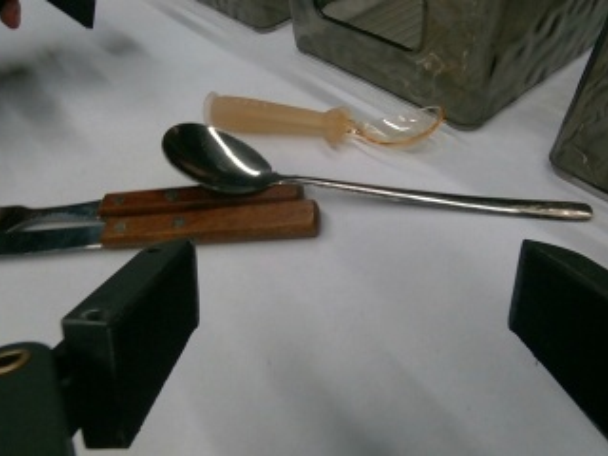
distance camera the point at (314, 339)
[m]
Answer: 0.148 meters
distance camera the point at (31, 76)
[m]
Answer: 0.324 meters
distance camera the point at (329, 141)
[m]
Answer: 0.212 meters
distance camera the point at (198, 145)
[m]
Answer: 0.182 meters
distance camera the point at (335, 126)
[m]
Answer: 0.209 meters
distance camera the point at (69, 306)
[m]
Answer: 0.173 meters
